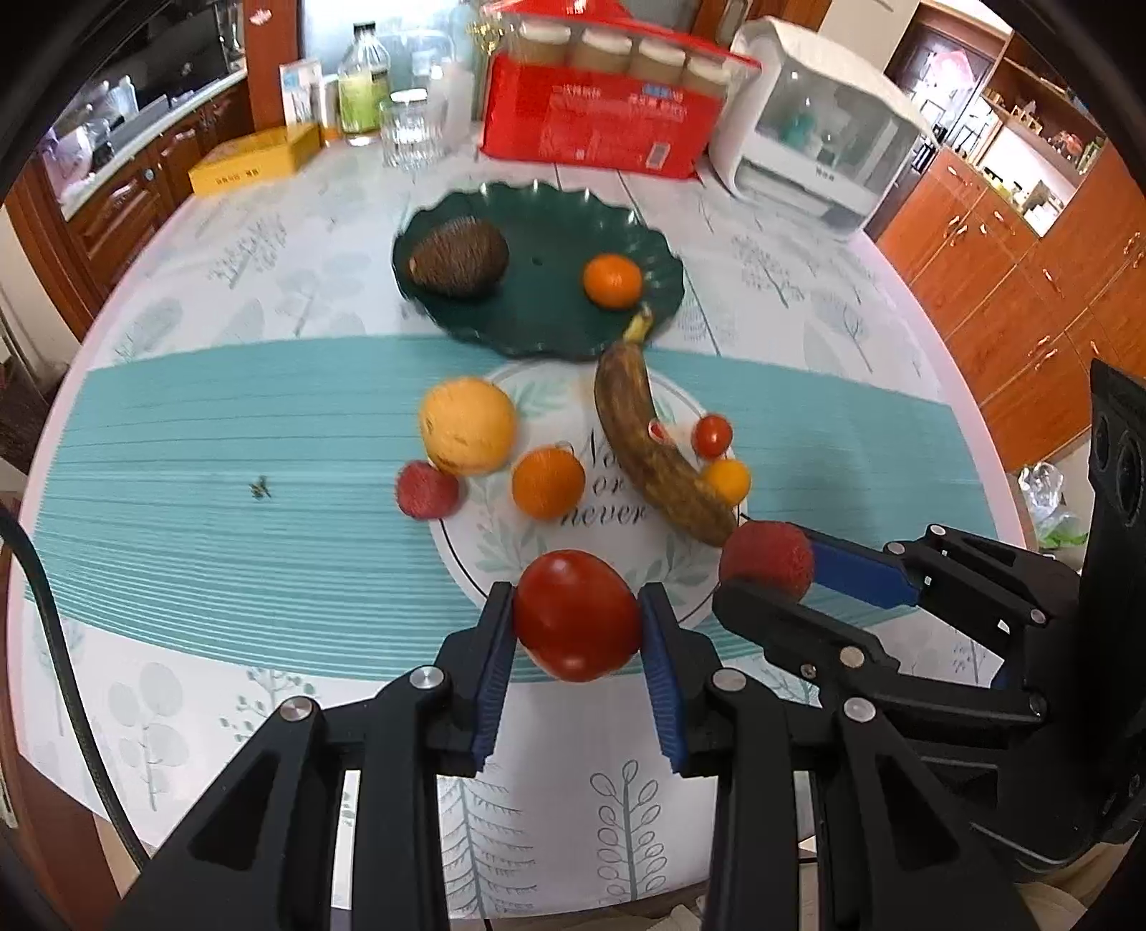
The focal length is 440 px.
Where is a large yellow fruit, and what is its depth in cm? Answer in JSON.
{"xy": [467, 427], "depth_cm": 21.4}
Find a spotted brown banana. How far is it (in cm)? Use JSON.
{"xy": [655, 452], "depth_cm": 24.3}
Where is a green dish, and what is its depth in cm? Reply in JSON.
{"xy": [543, 208], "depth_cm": 36.7}
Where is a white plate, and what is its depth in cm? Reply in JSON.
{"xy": [529, 398], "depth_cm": 28.4}
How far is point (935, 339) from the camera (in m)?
0.476
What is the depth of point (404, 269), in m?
0.280
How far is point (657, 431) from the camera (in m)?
0.249
